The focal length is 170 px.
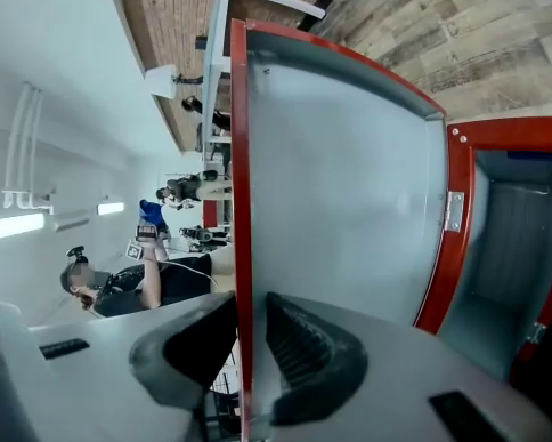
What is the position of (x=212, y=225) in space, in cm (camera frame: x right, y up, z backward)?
(-169.0, -13.6, -441.3)

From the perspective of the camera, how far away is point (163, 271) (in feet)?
2.287

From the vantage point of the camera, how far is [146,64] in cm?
103.8

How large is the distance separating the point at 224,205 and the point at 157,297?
14.433 ft

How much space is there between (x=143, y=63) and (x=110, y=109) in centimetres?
103.0

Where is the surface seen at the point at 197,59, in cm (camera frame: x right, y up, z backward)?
(-72.2, 158.2, -117.6)

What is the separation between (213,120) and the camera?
1.785 meters

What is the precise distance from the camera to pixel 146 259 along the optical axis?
24.57 inches

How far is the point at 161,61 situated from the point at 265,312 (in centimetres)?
218.7

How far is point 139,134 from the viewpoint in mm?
2436

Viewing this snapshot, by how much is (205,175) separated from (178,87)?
1.559 m

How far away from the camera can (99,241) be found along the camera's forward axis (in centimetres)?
285.0

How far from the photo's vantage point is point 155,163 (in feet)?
13.106

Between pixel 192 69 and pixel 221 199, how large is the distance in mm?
2213

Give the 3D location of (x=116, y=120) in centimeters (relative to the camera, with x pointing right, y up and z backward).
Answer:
(-245.1, 156.3, -175.7)

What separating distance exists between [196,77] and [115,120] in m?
1.642

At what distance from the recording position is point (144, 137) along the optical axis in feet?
8.633

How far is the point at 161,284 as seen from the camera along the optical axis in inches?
26.01
